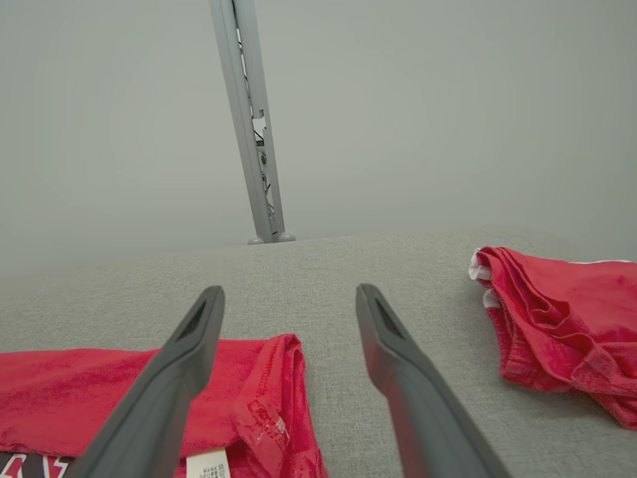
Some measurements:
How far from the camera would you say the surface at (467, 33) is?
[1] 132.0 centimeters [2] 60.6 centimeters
[2] 60.6 centimeters
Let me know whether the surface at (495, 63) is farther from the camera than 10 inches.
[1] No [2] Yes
[2] Yes
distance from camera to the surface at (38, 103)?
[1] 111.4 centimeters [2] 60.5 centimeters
[2] 60.5 centimeters
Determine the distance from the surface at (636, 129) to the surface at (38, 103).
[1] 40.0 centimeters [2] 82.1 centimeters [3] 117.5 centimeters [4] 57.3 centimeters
[3] 117.5 centimeters
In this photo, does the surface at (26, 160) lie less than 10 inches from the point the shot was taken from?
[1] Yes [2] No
[2] No
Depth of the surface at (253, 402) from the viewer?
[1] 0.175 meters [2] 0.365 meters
[1] 0.175 meters
